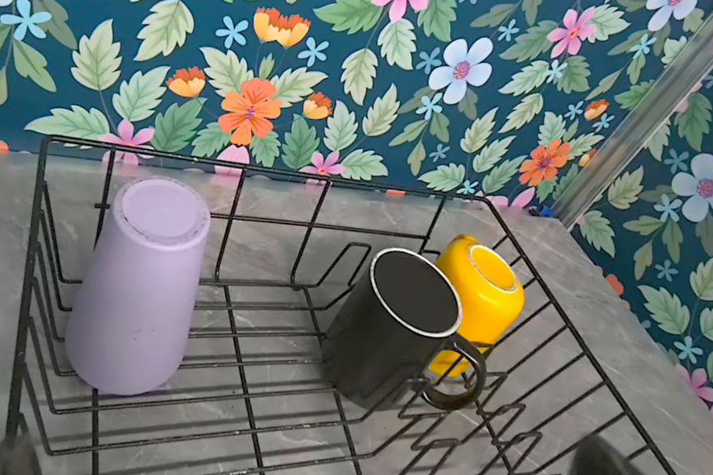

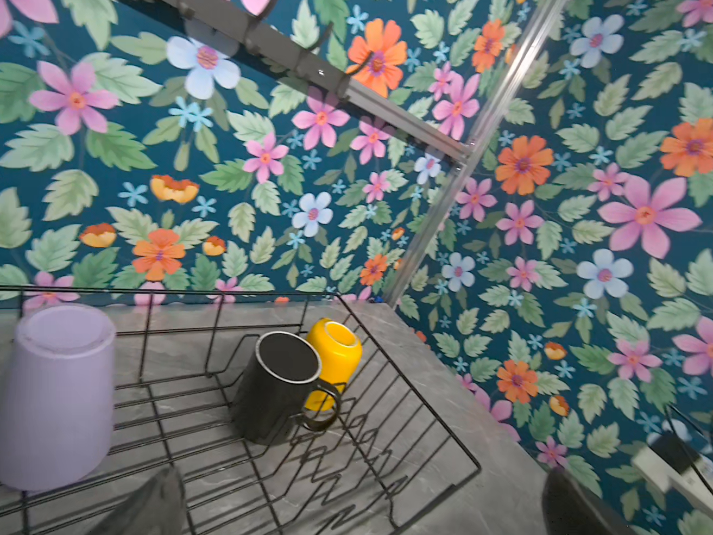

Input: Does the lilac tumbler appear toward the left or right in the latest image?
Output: left
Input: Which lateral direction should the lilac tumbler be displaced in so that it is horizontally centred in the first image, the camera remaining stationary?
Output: right
